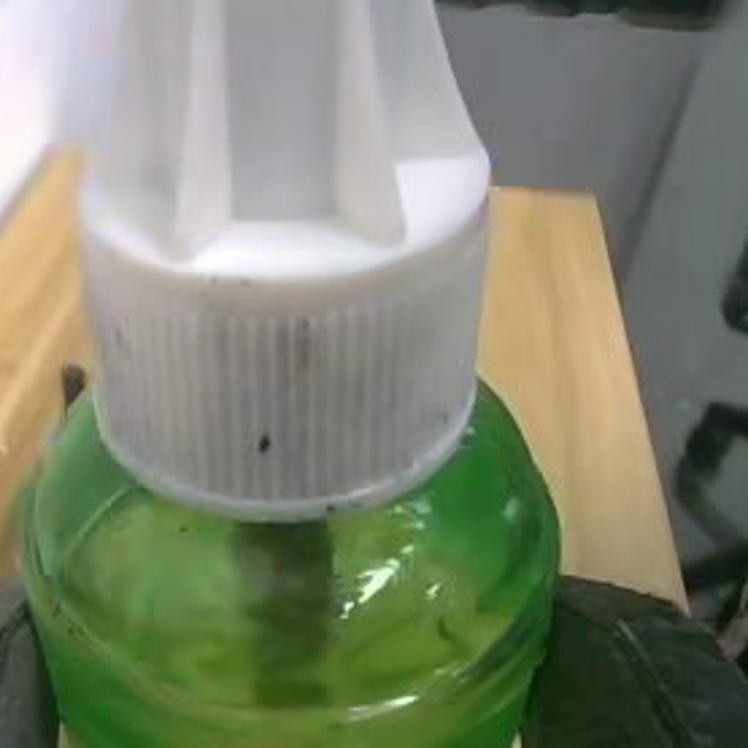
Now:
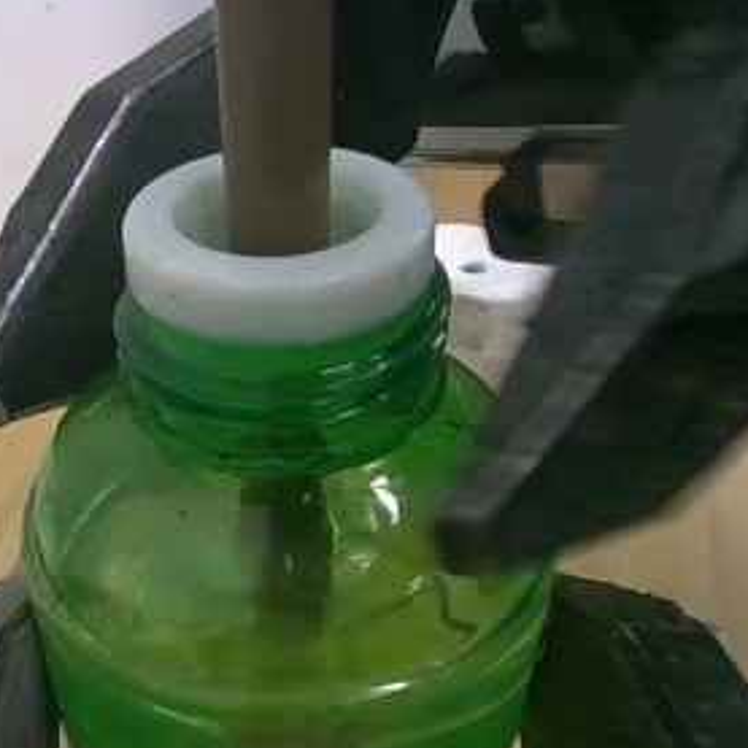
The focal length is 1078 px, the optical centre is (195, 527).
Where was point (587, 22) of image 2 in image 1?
moved
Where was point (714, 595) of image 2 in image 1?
hidden
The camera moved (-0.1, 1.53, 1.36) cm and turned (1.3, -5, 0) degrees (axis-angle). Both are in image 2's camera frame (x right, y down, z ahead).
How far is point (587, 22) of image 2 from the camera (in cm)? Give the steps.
In image 1: it moved, so can't triangulate
Depth by eye ≈ 10.7 cm
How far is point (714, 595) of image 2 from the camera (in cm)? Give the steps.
In image 1: hidden, so can't triangulate
Depth by eye ≈ 30.1 cm
